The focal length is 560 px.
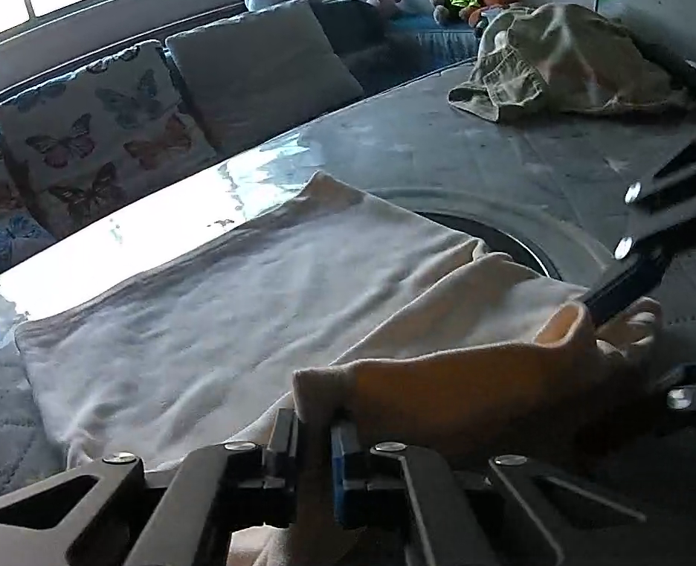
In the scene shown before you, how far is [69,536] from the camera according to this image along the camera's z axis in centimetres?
6.4

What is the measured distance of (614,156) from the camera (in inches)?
17.13

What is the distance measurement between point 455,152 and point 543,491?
1.454 ft

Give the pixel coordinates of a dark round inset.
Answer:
(503, 242)

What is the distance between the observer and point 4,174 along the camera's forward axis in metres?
1.456

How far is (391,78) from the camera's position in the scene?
210.1 cm

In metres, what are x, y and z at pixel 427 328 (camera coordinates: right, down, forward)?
(0.040, 0.023, 0.276)

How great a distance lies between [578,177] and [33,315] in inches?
17.92

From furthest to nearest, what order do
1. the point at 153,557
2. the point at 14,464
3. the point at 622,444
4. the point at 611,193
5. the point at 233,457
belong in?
the point at 611,193 → the point at 14,464 → the point at 622,444 → the point at 233,457 → the point at 153,557

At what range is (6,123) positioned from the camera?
4.768 feet

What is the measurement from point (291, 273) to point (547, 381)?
0.225 metres

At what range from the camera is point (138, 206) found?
55.4cm

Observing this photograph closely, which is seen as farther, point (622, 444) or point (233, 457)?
point (622, 444)

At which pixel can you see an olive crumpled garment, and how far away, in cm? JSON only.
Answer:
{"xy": [555, 71], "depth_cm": 53.8}

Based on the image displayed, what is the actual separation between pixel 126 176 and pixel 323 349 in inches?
60.52

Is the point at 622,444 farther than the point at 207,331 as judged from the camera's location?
No

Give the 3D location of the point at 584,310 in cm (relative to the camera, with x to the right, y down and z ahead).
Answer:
(8.5, 1.0, 18.6)

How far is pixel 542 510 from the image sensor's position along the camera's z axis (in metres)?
0.079

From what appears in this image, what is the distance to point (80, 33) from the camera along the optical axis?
2.147 metres

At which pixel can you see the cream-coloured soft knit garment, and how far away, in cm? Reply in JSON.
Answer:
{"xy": [235, 316], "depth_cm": 34.2}
